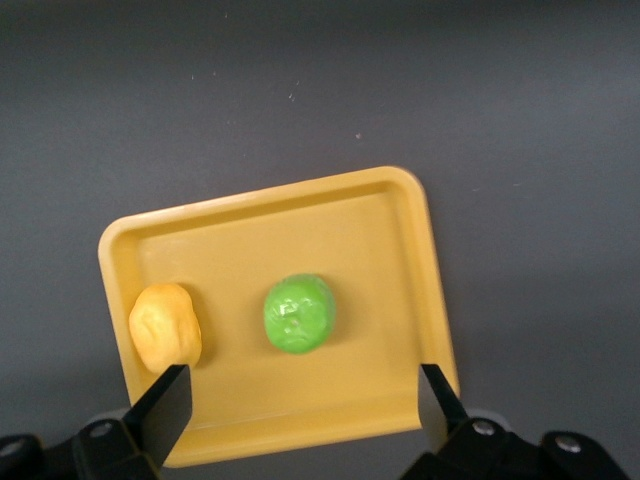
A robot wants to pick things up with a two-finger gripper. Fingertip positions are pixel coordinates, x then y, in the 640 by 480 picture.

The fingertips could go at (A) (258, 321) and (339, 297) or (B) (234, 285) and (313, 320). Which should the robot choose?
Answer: A

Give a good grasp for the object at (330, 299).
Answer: [[258, 297], [342, 326]]

